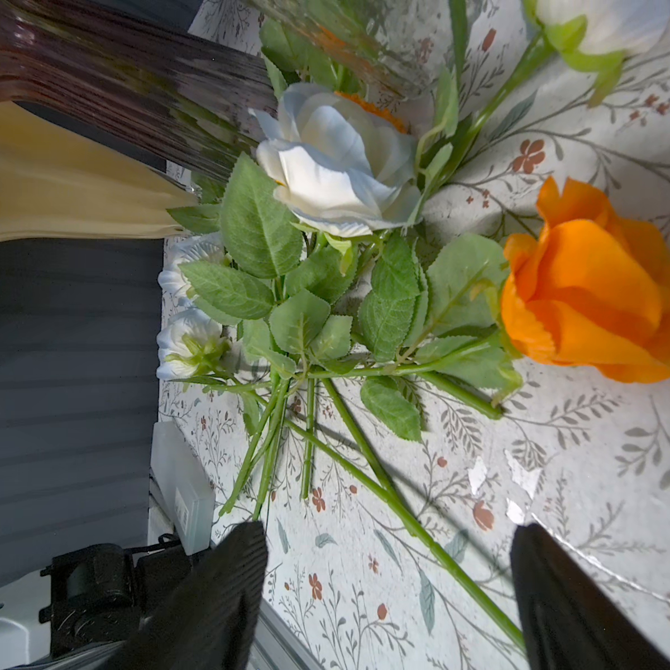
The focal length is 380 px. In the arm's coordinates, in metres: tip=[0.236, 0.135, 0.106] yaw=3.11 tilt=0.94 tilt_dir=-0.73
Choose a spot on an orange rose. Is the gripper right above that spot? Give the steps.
Orange rose: pixel (602, 302)
Going straight down, the gripper lands at: (560, 468)
Error right in the picture ~ 0.034 m
Error up in the picture ~ 0.059 m
Picture right, in the arm's axes = (cos(yaw), sin(yaw)) = (cos(3.11), sin(3.11)) = (-1.000, 0.032)
Picture up, in the arm's axes = (-sin(yaw), cos(yaw)) = (-0.032, -1.000)
Move = error right * picture right + error up * picture up = 0.034 * (-1.000, 0.032) + 0.059 * (-0.032, -1.000) = (-0.036, -0.058) m
Target = tip + move = (0.236, 0.135) + (-0.036, -0.058) = (0.200, 0.077) m
Distance to move = sqrt((-0.036)**2 + (-0.058)**2) = 0.068 m
Lined up (within 0.02 m)? 0.068 >= 0.02, so no
